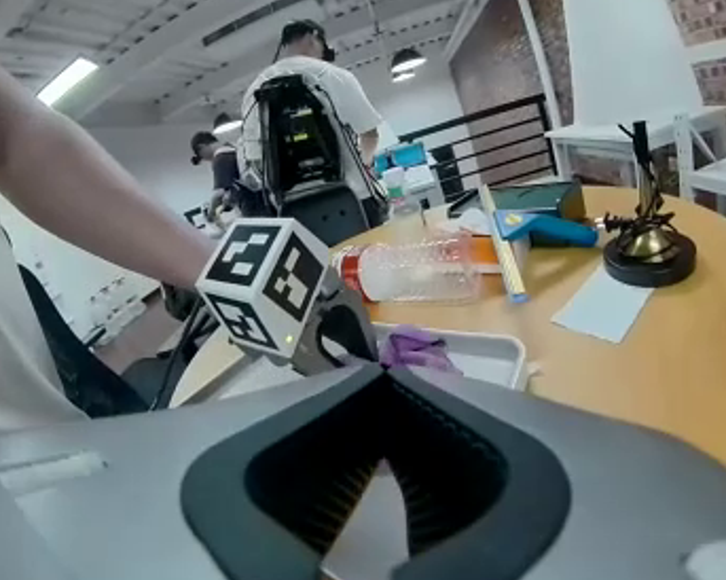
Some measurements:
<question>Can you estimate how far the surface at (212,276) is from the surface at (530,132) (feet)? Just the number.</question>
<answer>12</answer>
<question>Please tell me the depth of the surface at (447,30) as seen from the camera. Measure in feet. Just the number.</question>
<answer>12</answer>
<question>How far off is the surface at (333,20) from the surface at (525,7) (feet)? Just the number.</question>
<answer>8</answer>
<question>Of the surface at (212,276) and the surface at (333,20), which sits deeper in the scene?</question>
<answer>surface at (333,20)</answer>
